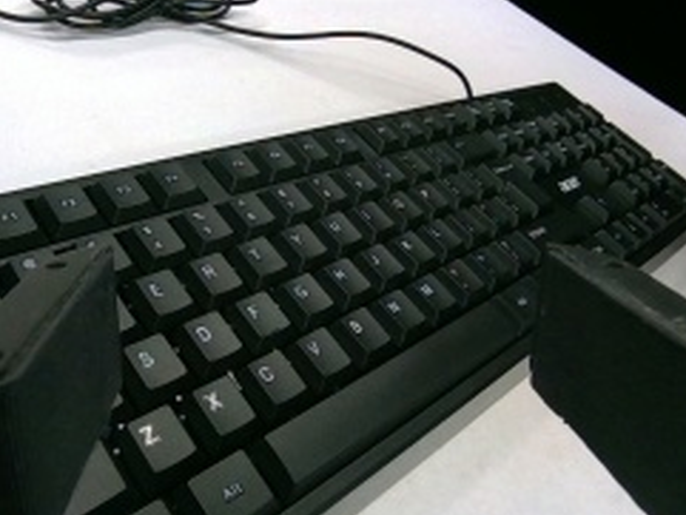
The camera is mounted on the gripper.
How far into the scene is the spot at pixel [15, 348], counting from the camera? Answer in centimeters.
6.7
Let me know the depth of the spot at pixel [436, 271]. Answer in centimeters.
24.3
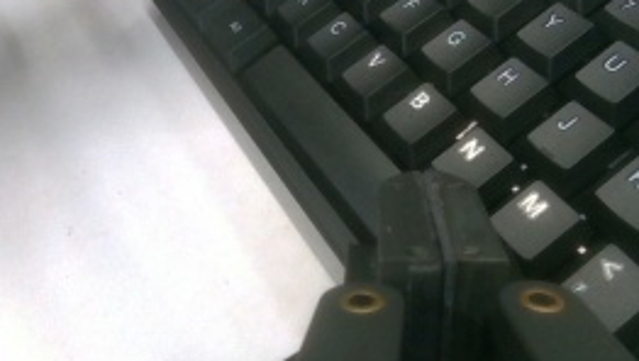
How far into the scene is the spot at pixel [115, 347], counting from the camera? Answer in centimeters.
14.3
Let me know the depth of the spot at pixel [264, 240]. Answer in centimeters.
14.5
